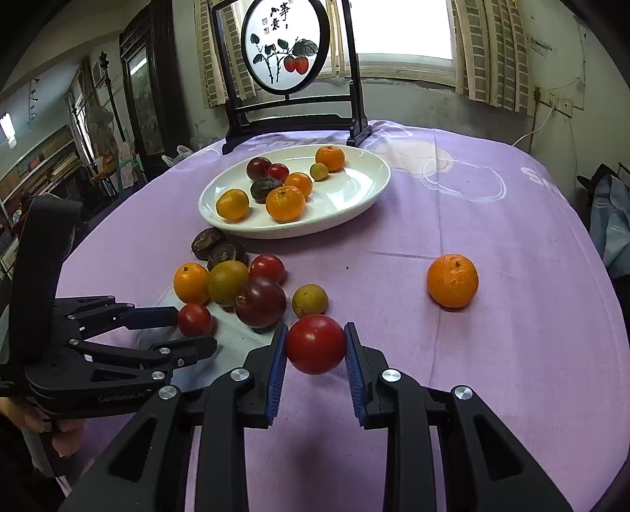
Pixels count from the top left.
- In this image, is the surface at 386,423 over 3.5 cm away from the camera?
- Yes.
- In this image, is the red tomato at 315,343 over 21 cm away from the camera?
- No.
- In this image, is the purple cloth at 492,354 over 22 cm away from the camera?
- No.
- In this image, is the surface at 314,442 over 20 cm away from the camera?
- No.
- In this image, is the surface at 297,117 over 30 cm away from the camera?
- Yes.
